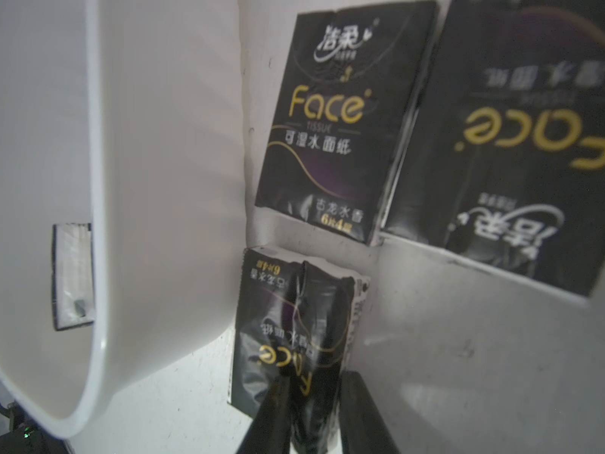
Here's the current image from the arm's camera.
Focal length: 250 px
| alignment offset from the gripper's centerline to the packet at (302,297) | Left: 0.2 centimetres, up: 3.5 centimetres |
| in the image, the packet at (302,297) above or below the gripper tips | Above |
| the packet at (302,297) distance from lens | 8.0 centimetres |
